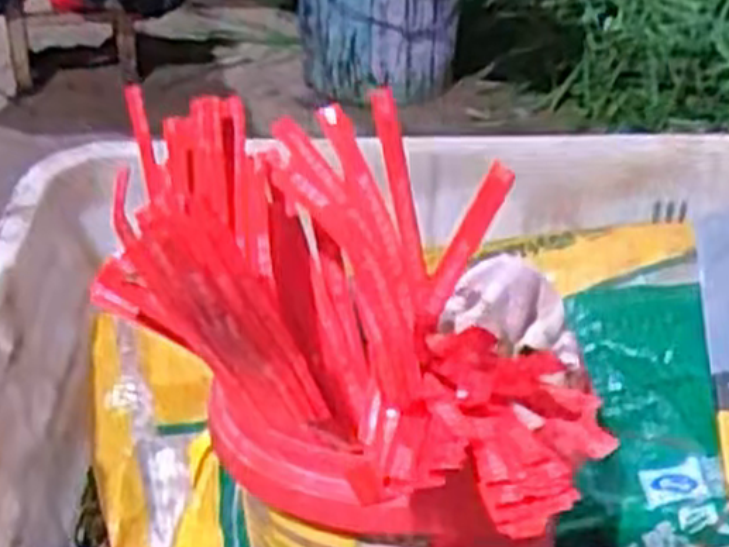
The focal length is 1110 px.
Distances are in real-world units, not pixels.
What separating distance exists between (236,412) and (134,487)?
26.6cm

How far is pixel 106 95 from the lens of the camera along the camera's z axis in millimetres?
1695

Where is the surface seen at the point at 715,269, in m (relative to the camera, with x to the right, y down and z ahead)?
(0.245, -0.002, 0.778)

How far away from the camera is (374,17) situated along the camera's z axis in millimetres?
1647

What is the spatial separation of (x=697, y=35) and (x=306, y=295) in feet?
4.20

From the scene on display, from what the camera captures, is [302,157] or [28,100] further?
[28,100]

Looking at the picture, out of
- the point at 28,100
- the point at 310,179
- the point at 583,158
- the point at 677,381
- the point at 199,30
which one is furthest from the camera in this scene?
the point at 199,30

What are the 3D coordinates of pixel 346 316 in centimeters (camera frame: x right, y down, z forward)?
(-1.0, 2.2, 57.7)

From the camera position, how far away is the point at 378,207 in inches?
19.97

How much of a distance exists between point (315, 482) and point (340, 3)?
1240mm

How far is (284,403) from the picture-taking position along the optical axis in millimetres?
527

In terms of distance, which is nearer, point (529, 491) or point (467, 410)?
point (529, 491)

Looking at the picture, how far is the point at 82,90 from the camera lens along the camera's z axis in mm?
1684

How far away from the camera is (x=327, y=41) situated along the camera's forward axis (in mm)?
1705

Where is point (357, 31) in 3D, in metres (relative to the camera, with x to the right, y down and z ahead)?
(-0.011, -0.362, 1.664)

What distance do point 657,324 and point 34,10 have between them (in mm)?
1280

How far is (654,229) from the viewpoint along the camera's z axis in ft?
2.84

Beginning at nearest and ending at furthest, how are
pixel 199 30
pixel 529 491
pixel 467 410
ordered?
pixel 529 491 → pixel 467 410 → pixel 199 30

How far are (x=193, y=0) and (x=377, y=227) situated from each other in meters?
1.51

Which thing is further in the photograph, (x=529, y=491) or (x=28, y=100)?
(x=28, y=100)

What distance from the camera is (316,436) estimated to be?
0.53 meters

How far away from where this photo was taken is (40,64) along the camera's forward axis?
1786mm

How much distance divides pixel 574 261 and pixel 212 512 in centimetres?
32.6
